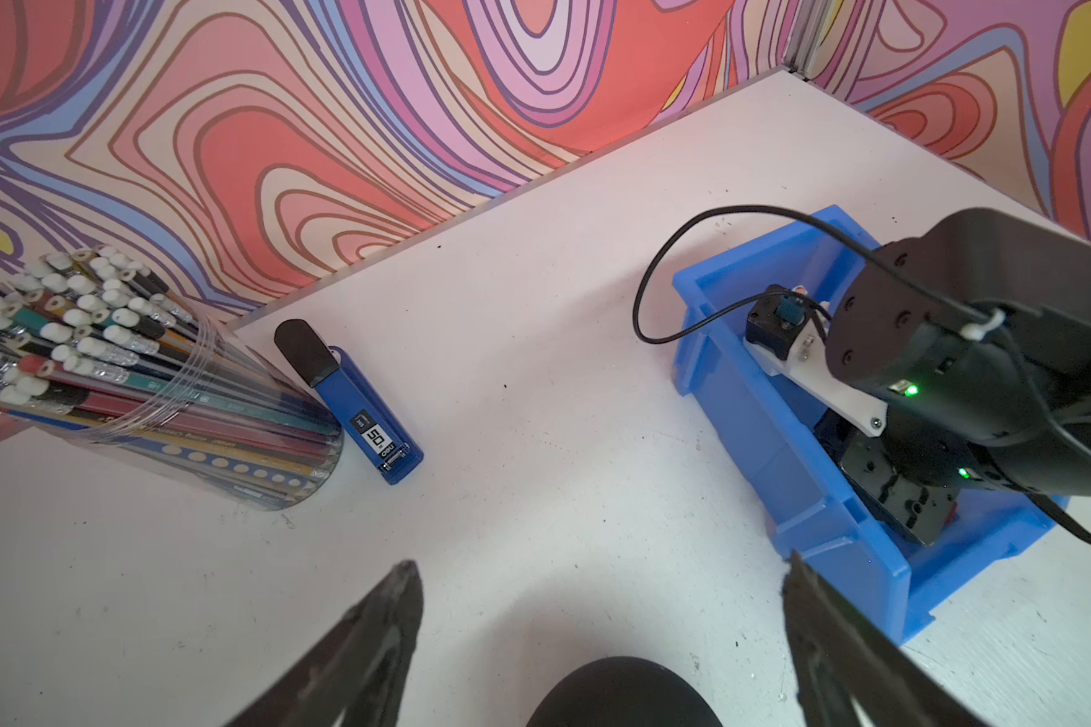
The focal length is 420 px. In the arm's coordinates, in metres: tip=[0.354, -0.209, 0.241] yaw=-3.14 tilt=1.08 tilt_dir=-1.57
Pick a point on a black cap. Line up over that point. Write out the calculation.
Black cap: at (625, 696)
Going straight down, the gripper lands at: (597, 634)
Error right in the picture ≈ 0.013 m
Error up in the picture ≈ -0.027 m
Picture right, in the arm's axes = (cos(yaw), sin(yaw)) = (cos(-3.14), sin(-3.14)) = (-1.000, -0.002)
Picture up, in the arm's axes = (-sin(yaw), cos(yaw)) = (0.002, -1.000)
Move = error right × picture right + error up × picture up = 0.013 × (-1.000, -0.002) + (-0.027) × (0.002, -1.000) = (-0.013, 0.027) m
New position = tip + move = (0.354, -0.209) + (-0.013, 0.027) = (0.341, -0.182) m
Length of the move = √((-0.013)² + 0.027²) = 0.030 m
Lined up before moving (within 0.02 m)? 0.030 ≥ 0.02, so no
